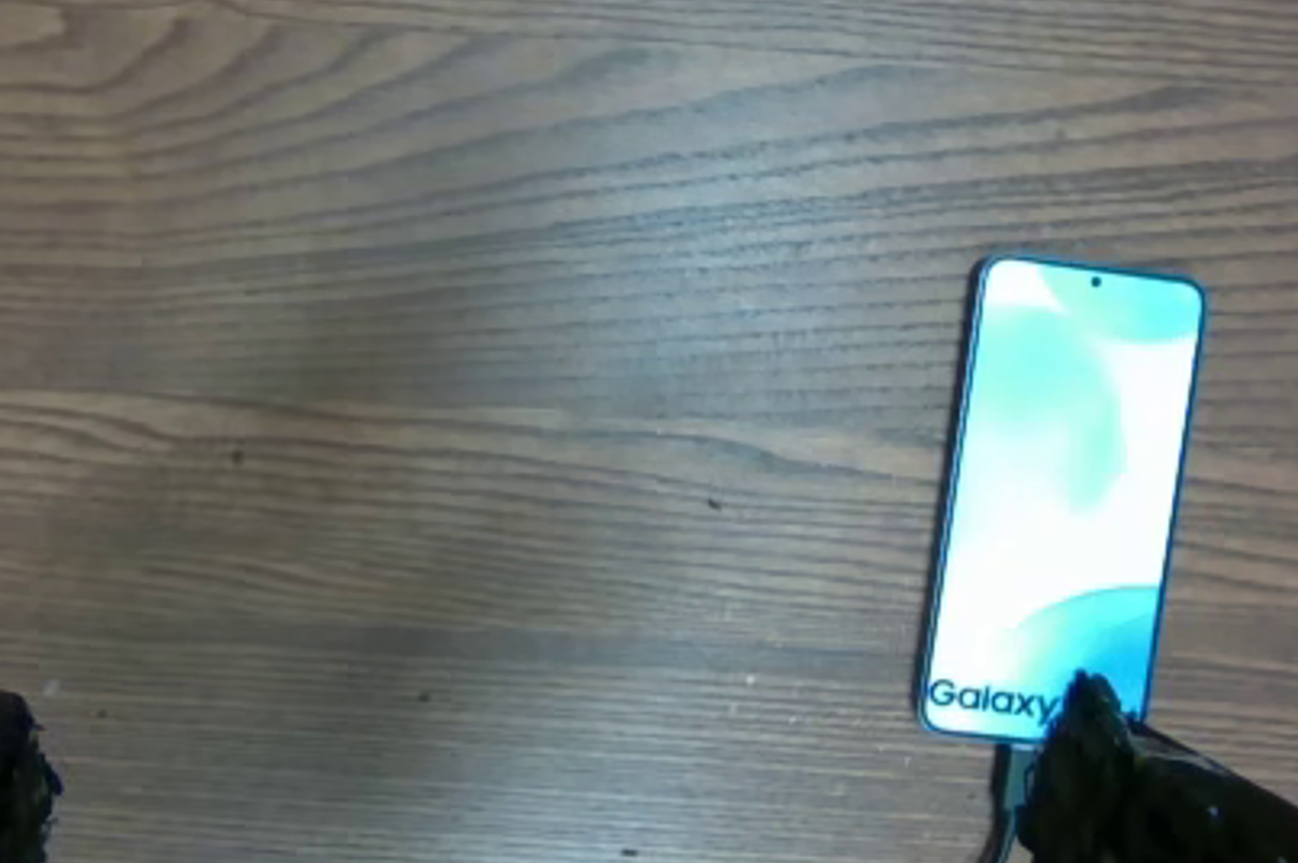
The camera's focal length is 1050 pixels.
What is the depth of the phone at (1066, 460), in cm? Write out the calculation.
Real size: about 15.6 cm
Edge pixels: (1027, 741), (1094, 270)
Size in the image = sqrt((1094 - 1027)^2 + (741 - 270)^2) = 476 px
Depth = focal length * real size / size in the image = 1050 * 15.6 / 476 = 34.4 cm
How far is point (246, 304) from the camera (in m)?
0.34
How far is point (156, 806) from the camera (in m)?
0.35
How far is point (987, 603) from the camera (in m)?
0.34
